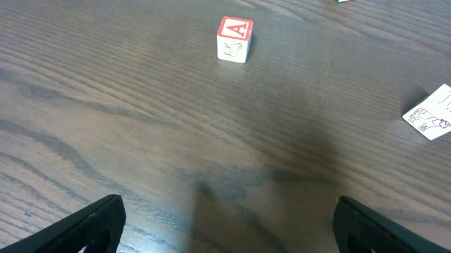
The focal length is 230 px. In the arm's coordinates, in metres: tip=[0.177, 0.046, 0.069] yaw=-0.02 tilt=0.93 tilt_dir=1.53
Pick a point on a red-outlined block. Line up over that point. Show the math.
Red-outlined block: pixel (235, 28)
Going straight down, the gripper lands at: (222, 224)
Error right in the image ~ 0.010 m
Error up in the image ~ 0.172 m
Image right, in the arm's axes = (cos(yaw), sin(yaw)) = (cos(-0.02), sin(-0.02)) = (1.000, -0.020)
Image up, in the arm's axes = (-sin(yaw), cos(yaw)) = (0.020, 1.000)
Move = error right * image right + error up * image up = 0.010 * (1.000, -0.020) + 0.172 * (0.020, 1.000) = (0.013, 0.172) m
Goal = tip + move = (0.177, 0.046) + (0.013, 0.172) = (0.190, 0.218) m
Length of the move = sqrt(0.013**2 + 0.172**2) = 0.172 m
Lined up before moving (within 0.02 m)? 0.172 >= 0.02, so no
